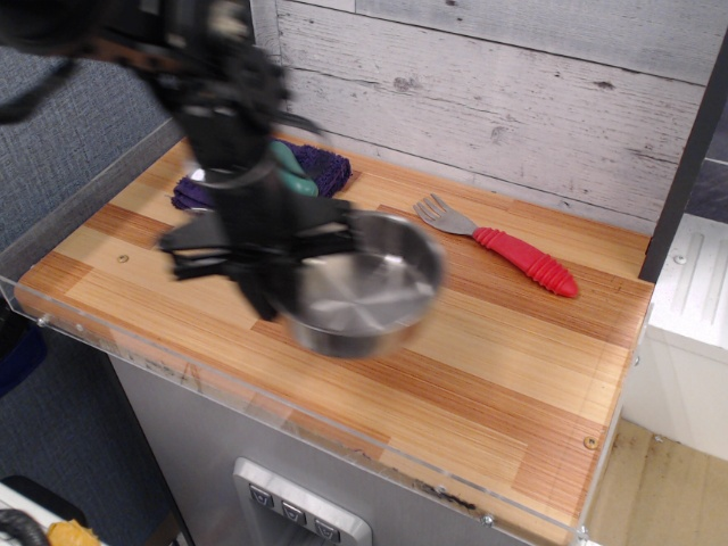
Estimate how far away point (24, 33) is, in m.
0.191
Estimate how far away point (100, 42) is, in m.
0.218
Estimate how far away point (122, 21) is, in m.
0.215
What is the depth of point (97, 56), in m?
0.242
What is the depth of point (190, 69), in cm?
26.0
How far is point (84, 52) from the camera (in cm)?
23.6
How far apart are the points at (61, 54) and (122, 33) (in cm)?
3.6
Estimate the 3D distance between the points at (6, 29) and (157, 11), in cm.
5.5
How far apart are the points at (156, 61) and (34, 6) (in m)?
0.064
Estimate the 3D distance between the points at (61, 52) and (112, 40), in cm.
3.7
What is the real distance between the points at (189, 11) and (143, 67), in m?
0.032
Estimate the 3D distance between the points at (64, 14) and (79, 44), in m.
0.038
